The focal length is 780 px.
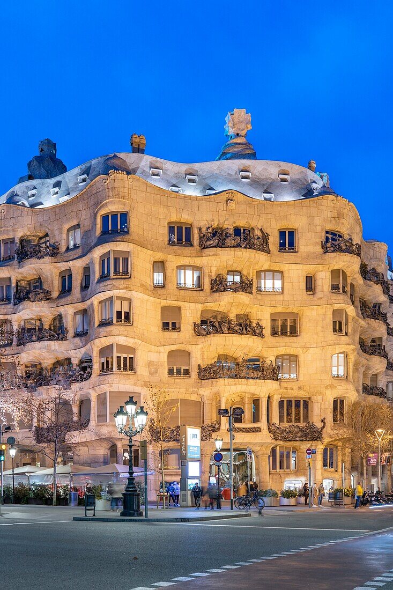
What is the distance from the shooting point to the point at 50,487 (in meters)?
49.7

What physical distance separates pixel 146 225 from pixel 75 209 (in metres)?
7.25

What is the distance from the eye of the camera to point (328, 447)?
211 ft

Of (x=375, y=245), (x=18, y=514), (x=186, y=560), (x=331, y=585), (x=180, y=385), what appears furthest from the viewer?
(x=375, y=245)

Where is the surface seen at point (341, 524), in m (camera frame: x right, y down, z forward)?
(5.61, 8.86, 30.27)

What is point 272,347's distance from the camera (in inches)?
2527

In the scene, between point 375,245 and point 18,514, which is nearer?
point 18,514

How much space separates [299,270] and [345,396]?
11.0m

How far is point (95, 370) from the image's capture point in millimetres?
59750

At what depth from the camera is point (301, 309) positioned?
213 ft

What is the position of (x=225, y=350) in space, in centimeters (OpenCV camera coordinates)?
(231, 442, 6241)

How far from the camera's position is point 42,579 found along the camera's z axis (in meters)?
13.2

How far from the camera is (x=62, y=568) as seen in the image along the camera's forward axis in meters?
14.5

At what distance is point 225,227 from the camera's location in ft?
213

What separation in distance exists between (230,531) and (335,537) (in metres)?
3.79

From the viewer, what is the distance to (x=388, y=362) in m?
77.1

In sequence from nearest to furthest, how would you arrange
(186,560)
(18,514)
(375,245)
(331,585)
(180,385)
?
(331,585), (186,560), (18,514), (180,385), (375,245)

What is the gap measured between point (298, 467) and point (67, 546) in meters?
46.8

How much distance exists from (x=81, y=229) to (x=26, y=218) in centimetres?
631

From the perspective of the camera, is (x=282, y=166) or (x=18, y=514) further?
(x=282, y=166)

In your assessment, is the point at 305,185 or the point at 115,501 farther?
the point at 305,185

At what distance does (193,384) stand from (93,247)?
1331 centimetres

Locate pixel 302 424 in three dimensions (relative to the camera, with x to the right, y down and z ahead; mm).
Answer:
(8623, 10518, 63625)
